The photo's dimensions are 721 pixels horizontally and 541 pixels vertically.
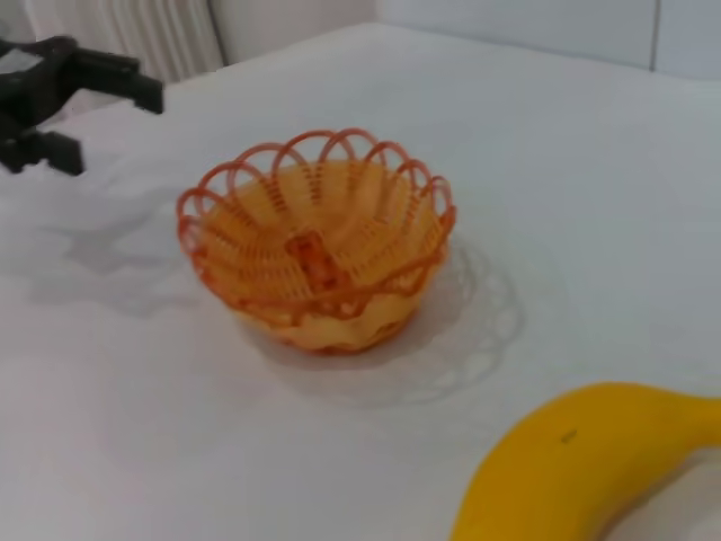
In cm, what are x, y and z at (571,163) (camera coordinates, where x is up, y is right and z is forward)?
(6.4, 12.0, 40.5)

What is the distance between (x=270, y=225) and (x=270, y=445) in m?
0.142

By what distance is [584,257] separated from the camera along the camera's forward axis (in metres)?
0.320

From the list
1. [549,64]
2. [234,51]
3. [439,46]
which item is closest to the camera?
[549,64]

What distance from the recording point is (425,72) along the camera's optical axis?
61.0cm

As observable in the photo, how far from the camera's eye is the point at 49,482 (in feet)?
0.853

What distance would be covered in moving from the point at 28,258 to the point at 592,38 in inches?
17.47

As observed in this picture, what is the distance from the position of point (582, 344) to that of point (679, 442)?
0.072 m

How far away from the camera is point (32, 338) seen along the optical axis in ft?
1.156

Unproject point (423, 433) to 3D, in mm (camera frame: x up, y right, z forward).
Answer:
(-58, 20, 244)

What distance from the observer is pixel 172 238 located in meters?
0.421

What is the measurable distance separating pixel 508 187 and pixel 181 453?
235 mm

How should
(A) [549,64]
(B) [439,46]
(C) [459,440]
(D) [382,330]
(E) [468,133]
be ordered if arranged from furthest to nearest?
1. (B) [439,46]
2. (A) [549,64]
3. (E) [468,133]
4. (D) [382,330]
5. (C) [459,440]

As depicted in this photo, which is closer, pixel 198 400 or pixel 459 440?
pixel 459 440

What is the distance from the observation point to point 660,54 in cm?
49.6

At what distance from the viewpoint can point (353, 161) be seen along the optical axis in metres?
0.371

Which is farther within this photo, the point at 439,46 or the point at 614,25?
the point at 439,46

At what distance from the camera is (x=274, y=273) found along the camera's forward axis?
340 millimetres

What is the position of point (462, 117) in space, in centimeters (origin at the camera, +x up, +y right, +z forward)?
(11.3, 6.9, 50.3)

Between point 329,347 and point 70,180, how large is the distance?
34.7 centimetres

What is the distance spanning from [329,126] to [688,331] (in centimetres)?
34.3

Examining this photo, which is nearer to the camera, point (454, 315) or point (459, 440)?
point (459, 440)

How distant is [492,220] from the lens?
1.203 feet
